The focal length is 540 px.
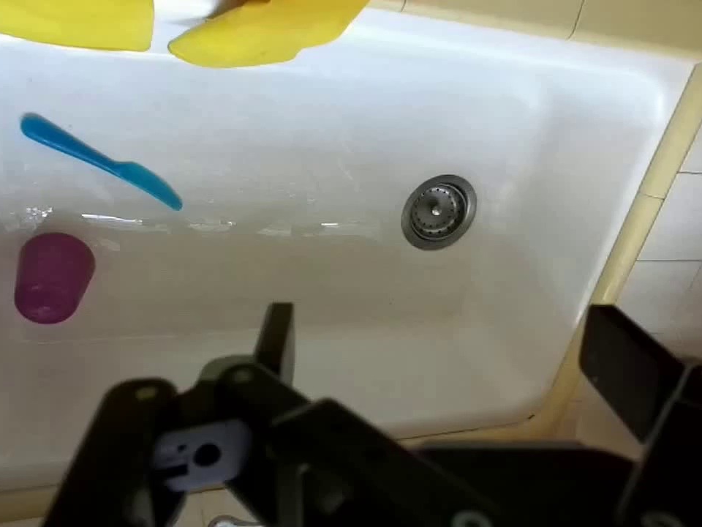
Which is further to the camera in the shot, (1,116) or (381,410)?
(381,410)

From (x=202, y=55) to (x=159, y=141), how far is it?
16.2 cm

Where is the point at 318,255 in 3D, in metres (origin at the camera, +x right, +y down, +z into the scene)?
(-0.043, -0.010, 0.705)

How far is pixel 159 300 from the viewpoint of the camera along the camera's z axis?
2.152 feet

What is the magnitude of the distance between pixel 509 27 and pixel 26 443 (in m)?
0.617

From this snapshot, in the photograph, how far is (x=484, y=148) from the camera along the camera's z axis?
27.70 inches

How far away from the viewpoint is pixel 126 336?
0.662 metres

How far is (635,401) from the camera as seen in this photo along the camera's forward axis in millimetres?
135

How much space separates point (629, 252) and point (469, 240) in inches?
8.27

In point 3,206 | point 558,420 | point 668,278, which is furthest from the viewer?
point 558,420

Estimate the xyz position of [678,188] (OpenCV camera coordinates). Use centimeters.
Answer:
(35.9, -8.2, 60.0)

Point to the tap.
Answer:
[233, 522]

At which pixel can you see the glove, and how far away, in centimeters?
(272,31), 39.5 centimeters

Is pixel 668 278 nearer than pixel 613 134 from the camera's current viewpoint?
No

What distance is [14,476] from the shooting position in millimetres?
540

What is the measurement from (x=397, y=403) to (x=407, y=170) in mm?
307

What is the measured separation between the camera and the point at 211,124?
57.5 cm

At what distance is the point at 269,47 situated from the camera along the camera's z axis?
443mm

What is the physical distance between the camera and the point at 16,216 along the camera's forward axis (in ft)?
1.815

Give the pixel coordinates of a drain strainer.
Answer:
(438, 211)
